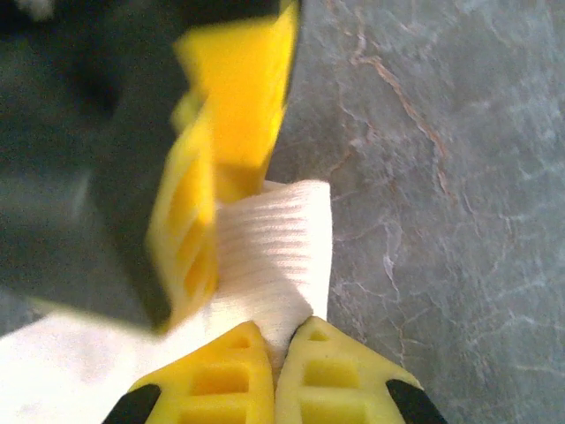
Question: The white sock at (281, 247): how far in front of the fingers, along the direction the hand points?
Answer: 0.7 in in the pointing direction.

